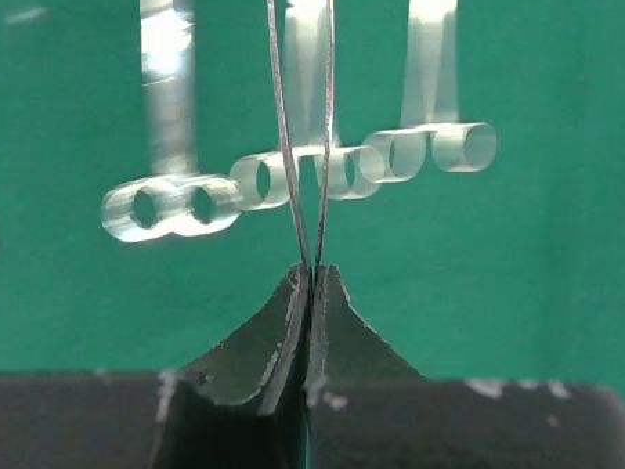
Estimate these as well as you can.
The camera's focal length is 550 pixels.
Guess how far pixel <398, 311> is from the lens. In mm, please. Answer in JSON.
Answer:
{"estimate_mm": 318}
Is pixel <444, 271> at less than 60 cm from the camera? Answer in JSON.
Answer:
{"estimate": true}
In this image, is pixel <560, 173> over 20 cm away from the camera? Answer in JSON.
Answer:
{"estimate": true}
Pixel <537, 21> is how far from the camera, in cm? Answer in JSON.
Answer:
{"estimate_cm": 29.1}
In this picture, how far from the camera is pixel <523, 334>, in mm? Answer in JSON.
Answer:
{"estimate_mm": 360}
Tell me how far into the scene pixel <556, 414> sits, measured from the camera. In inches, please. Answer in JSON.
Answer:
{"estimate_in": 1.2}
